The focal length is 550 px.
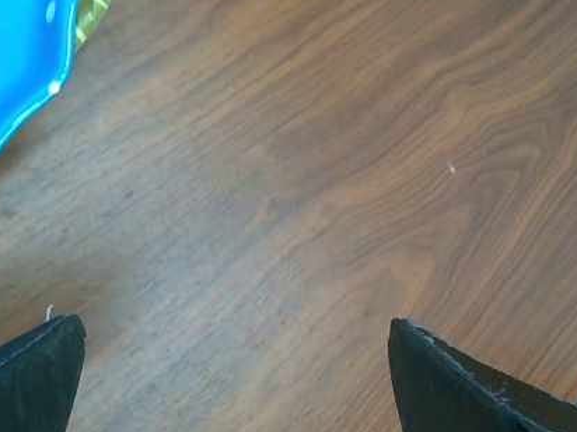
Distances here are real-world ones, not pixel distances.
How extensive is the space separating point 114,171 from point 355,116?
14.2cm

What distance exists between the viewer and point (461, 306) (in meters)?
0.347

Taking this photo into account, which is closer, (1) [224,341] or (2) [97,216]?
(2) [97,216]

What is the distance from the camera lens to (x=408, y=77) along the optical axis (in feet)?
1.112

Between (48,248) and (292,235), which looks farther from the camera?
(292,235)

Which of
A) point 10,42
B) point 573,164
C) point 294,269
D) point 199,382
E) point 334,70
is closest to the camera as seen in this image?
point 10,42

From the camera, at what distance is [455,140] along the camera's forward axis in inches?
13.99

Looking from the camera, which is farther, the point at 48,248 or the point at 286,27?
the point at 286,27

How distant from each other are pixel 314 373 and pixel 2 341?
6.06 inches

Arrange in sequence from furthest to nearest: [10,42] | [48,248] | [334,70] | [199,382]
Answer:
[334,70] → [199,382] → [48,248] → [10,42]

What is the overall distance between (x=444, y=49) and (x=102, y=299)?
0.261 metres

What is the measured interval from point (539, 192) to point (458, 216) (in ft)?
0.274

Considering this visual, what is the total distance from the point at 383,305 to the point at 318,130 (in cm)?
10.6

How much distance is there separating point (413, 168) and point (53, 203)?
0.207 metres

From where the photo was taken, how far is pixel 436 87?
1.149 feet

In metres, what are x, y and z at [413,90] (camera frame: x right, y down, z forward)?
(0.076, -0.077, 0.341)

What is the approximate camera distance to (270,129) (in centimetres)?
28.8

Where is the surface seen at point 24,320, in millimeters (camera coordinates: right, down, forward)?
(-110, 44, 221)

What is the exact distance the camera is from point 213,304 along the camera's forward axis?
0.865ft

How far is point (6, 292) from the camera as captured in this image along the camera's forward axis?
219 mm

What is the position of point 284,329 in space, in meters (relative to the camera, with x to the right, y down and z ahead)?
(-0.002, 0.059, 0.282)

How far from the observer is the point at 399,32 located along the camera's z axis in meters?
0.339

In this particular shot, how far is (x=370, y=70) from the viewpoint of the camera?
325mm
